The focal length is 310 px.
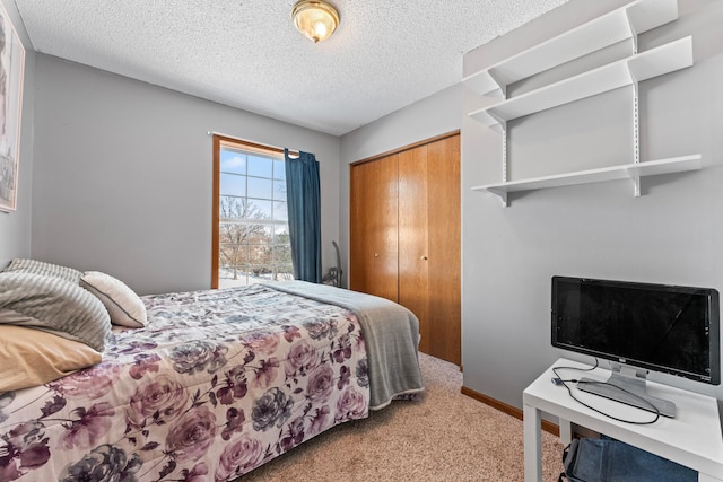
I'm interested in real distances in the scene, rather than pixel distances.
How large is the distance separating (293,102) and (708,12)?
280cm

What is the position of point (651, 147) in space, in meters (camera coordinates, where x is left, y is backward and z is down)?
(-1.39, -1.47, -0.45)

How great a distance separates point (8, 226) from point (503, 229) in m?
2.91

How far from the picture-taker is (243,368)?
141 cm

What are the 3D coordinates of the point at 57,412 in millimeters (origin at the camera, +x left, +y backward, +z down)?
(996, -1000, 562)

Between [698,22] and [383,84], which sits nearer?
[698,22]

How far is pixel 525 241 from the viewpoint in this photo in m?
1.91

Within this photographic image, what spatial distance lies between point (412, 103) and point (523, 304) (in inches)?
86.4

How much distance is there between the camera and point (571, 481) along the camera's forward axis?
1.17 m

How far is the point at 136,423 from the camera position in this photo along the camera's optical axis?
1.13 meters

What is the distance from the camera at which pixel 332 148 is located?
396cm

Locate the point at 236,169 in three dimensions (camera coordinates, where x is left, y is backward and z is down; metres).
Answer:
(1.34, -3.28, -0.76)

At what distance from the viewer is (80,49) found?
2.18 metres

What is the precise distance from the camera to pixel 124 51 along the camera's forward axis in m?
2.20

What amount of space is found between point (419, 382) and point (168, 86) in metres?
3.20

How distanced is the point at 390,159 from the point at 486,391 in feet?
7.93

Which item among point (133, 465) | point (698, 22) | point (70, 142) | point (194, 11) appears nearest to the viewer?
point (133, 465)

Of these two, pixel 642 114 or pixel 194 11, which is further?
pixel 194 11

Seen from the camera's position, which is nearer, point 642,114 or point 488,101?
point 642,114

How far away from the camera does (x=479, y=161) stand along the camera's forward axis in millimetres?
2150

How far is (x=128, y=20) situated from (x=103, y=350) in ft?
6.47

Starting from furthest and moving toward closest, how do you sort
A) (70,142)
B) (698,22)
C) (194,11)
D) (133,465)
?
(70,142) → (194,11) → (698,22) → (133,465)

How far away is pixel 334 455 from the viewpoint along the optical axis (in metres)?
1.60
